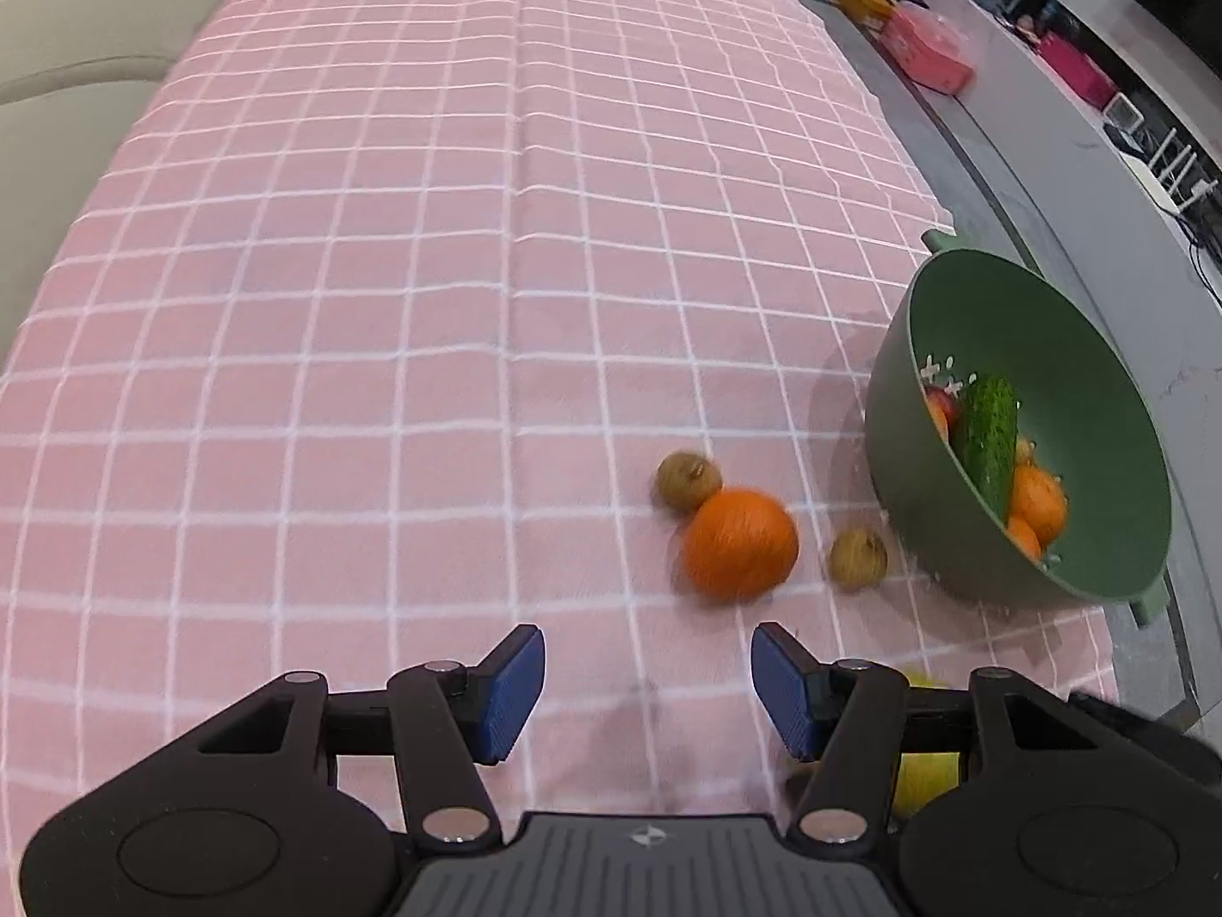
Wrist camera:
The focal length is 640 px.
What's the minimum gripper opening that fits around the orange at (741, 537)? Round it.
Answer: ~4 cm
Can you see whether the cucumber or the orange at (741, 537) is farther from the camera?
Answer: the cucumber
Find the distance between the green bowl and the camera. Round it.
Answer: ~33 cm
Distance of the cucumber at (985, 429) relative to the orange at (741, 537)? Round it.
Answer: ~15 cm
